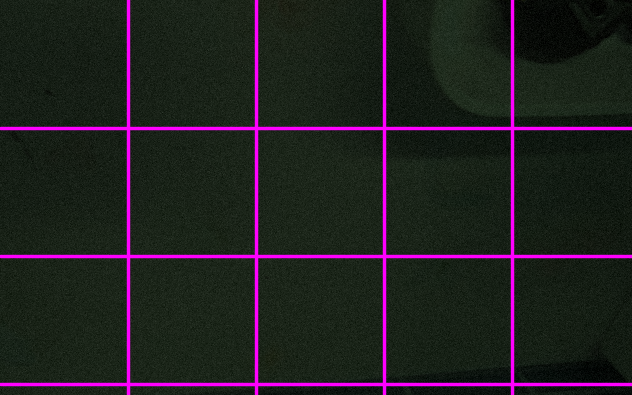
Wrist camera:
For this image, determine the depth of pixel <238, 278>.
approximately 0.407 m

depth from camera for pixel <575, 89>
approximately 0.344 m

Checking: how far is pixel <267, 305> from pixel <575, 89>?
approximately 0.233 m

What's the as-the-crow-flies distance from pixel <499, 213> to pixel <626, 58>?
approximately 0.119 m

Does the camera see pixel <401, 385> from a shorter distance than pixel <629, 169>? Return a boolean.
false

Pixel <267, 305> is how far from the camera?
approximately 0.430 m

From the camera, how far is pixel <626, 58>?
approximately 0.383 m

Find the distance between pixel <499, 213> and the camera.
approximately 0.452 m

